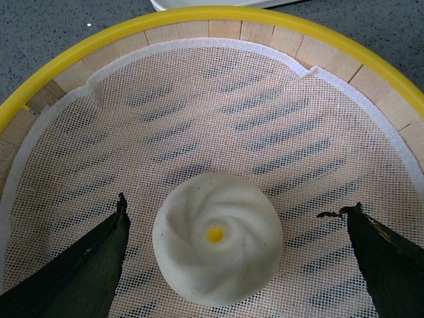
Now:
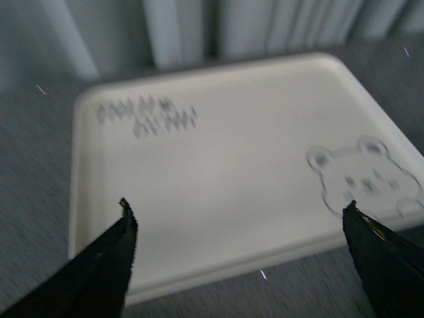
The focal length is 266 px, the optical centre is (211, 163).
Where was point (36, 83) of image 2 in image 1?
out of view
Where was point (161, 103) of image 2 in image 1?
out of view
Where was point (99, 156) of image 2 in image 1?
out of view
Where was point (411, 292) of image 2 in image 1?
on the gripper
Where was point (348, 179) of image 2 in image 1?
out of view
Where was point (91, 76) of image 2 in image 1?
out of view
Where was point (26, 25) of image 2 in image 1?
out of view
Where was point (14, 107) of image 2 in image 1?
out of view
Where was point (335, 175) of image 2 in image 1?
out of view
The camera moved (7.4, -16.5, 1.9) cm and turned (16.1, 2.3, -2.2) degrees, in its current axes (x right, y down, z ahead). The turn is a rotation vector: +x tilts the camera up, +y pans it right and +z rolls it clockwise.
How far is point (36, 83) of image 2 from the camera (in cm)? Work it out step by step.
In image 1: out of view, so can't triangulate
Depth by eye ≈ 39.3 cm
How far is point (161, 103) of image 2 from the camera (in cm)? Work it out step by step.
In image 1: out of view, so can't triangulate
Depth by eye ≈ 37.2 cm
